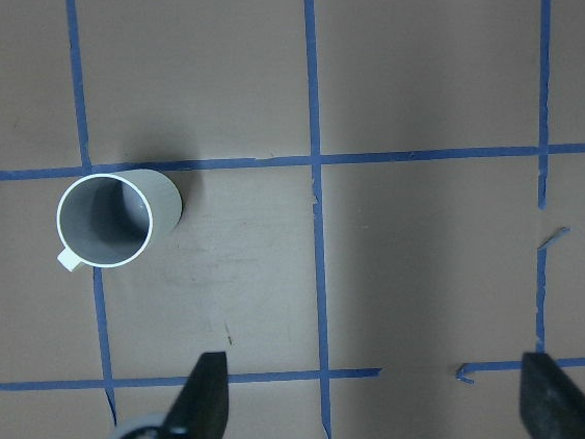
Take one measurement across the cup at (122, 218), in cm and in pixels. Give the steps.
True size ≈ 11.3 cm
Endpoints: (57, 224), (180, 213)
Size in pixels = √((180 - 57)² + (224 - 213)²) = 123 px
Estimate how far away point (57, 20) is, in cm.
48.8
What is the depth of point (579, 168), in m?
0.510
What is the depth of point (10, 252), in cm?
51.8
